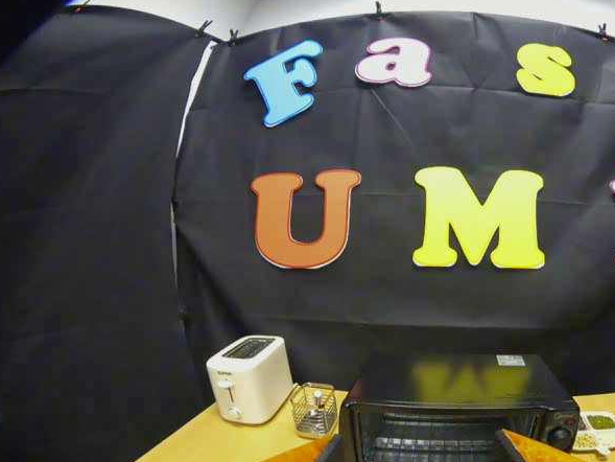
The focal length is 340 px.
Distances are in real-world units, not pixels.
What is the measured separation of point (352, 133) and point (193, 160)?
1.652 feet

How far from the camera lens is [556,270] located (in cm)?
67.8

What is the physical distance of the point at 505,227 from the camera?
0.764 metres

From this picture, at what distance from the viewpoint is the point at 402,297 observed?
82.9cm

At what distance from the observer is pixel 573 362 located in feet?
2.005

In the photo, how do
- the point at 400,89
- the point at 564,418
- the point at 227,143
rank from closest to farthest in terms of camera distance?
the point at 564,418, the point at 400,89, the point at 227,143

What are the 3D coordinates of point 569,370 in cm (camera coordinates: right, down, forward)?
(68.8, 41.4, 61.1)

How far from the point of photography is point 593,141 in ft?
2.132

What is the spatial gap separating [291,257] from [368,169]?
0.344 meters

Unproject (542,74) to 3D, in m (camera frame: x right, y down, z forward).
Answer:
(0.631, -0.603, 0.738)

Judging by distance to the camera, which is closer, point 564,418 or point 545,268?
point 564,418

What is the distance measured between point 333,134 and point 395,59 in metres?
0.344

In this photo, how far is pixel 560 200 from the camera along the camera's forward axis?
2.308 ft

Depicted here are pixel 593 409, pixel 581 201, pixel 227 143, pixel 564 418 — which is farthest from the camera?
pixel 227 143

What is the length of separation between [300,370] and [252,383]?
310 mm

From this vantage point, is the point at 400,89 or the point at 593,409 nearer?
the point at 593,409

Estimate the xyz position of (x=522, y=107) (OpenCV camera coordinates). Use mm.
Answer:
(563, -447, 762)

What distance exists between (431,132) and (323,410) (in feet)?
2.721

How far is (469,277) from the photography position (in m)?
0.772

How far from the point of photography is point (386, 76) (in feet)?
2.979

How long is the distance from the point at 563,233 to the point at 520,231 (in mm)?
124

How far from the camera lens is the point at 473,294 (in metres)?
0.760
